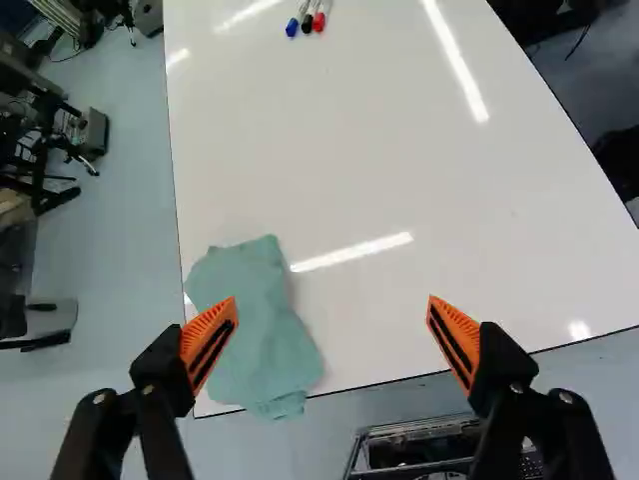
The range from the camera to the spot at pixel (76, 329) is 156.6 cm.
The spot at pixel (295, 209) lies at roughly 37.2 cm from the camera.
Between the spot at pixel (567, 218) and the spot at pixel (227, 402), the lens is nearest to the spot at pixel (567, 218).
